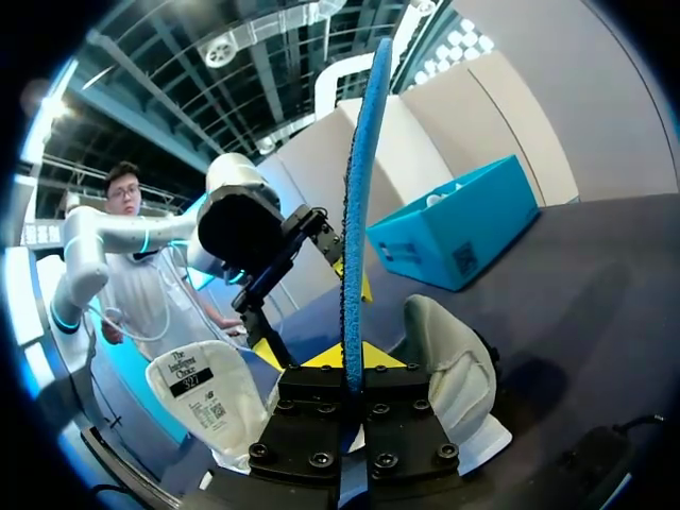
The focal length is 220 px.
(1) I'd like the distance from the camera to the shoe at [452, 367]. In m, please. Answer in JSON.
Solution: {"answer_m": 0.097}
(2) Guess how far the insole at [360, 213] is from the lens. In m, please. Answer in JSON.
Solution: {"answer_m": 0.076}
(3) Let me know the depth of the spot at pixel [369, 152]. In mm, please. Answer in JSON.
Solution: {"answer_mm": 72}
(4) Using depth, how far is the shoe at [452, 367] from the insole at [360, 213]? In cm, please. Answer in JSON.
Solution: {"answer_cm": 8.8}
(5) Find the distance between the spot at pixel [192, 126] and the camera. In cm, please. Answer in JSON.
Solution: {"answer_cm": 320.3}
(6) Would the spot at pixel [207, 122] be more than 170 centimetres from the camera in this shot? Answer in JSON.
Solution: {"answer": true}
